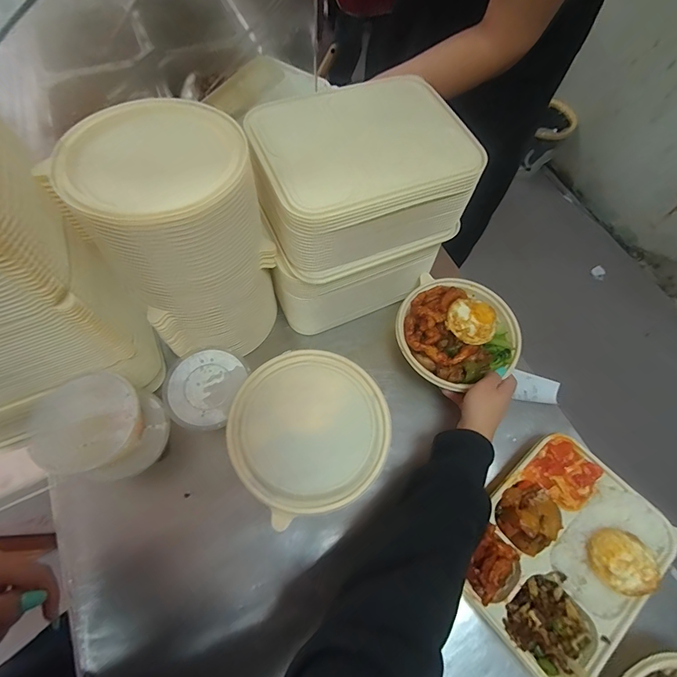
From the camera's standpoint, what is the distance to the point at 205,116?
1.296 feet

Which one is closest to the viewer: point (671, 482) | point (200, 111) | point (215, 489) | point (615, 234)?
point (200, 111)

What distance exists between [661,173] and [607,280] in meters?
0.419

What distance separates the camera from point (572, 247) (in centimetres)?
156.7

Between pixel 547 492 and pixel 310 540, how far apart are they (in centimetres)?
31.3

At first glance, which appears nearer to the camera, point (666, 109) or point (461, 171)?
point (461, 171)

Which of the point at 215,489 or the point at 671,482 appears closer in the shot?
the point at 215,489

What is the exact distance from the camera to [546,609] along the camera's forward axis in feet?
1.392

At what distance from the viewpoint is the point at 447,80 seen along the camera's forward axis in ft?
1.982

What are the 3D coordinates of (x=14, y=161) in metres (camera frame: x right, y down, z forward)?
(-0.279, -0.153, 0.322)

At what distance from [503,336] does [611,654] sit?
377 millimetres

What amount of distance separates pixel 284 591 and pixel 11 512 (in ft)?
2.621

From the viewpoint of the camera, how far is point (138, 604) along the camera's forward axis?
0.451 m

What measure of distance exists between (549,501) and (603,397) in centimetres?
142.0

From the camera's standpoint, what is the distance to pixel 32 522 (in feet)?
2.891

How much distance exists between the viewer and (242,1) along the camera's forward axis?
110.0cm

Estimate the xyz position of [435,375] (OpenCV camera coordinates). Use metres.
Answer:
(0.135, 0.052, 0.520)

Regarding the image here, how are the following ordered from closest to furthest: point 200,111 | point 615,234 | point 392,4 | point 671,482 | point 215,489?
point 200,111 < point 215,489 < point 392,4 < point 671,482 < point 615,234

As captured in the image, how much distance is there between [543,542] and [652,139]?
1643 millimetres

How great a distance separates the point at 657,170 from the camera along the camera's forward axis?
1.414m

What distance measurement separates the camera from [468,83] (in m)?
0.613

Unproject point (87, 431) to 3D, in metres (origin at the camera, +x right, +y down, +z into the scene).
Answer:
(-0.273, 0.102, 0.407)

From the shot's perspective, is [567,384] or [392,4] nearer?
[392,4]
